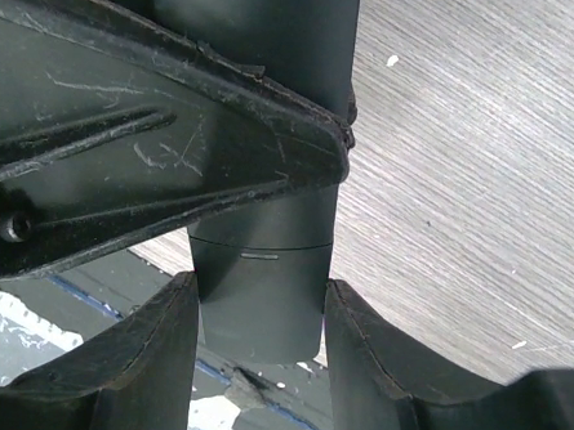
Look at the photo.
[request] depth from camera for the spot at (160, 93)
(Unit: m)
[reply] 0.091 meters
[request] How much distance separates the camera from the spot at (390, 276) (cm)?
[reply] 29.6 centimeters
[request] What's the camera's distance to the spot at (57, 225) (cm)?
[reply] 11.1 centimeters
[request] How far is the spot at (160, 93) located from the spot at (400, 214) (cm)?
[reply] 20.2 centimeters
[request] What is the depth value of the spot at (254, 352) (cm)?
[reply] 15.2 centimeters
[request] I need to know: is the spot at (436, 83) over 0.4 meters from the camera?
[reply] No
